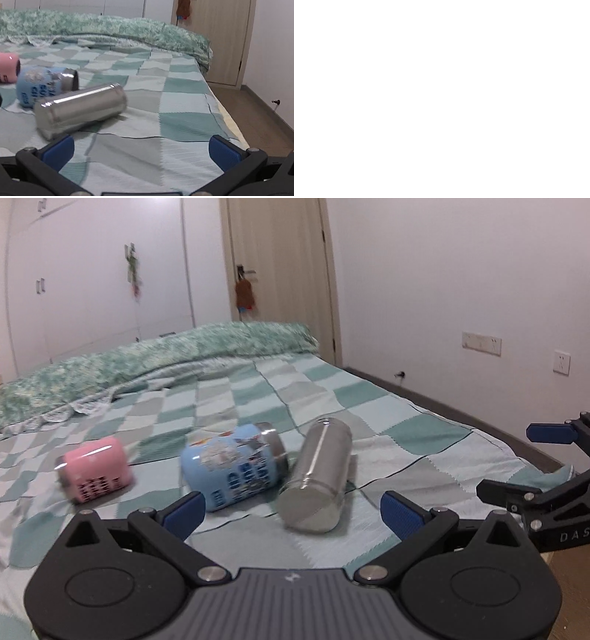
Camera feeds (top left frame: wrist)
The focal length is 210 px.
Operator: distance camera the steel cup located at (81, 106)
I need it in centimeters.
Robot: It's about 29.1cm away.
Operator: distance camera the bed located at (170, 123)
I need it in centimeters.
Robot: It's about 33.4cm away.
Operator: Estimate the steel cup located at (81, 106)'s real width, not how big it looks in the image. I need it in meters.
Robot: It's about 0.053m across.
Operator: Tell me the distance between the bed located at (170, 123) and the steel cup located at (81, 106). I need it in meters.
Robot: Straight line: 0.144m.
